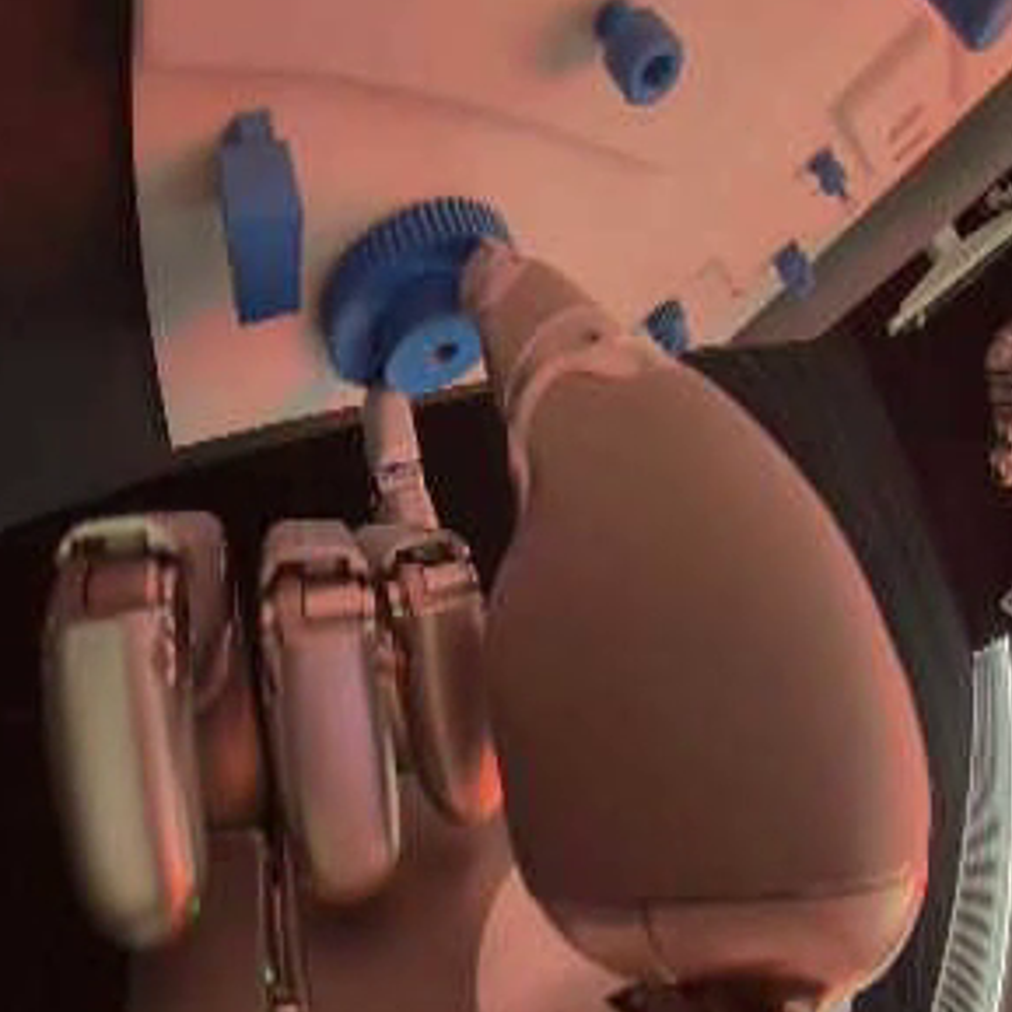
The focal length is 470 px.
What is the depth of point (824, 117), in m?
0.149
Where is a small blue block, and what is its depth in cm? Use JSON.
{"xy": [257, 180], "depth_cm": 6.3}
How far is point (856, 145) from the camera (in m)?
0.172
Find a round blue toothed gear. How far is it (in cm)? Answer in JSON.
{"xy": [393, 316], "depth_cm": 11.8}
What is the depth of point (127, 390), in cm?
10.7
